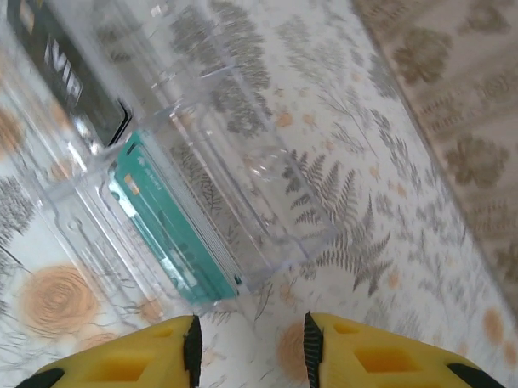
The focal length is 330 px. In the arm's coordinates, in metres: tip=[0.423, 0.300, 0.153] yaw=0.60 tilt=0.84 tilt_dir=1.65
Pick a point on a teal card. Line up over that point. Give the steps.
Teal card: at (172, 238)
Going straight down, the gripper lands at: (146, 311)
Error right in the picture ≈ 0.000 m
Error up in the picture ≈ 0.039 m
Picture right, in the arm's axes = (cos(yaw), sin(yaw)) = (cos(0.60), sin(0.60)) = (0.825, 0.565)
Picture up, in the arm's axes = (-sin(yaw), cos(yaw)) = (-0.565, 0.825)
Move = error right × picture right + error up × picture up = 0.000 × (0.825, 0.565) + 0.039 × (-0.565, 0.825) = (-0.022, 0.032) m
New position = tip + move = (0.423, 0.300) + (-0.022, 0.032) = (0.401, 0.332) m
Length of the move = √((-0.022)² + 0.032²) = 0.039 m
Lined up before moving (within 0.02 m)? 0.039 ≥ 0.02, so no
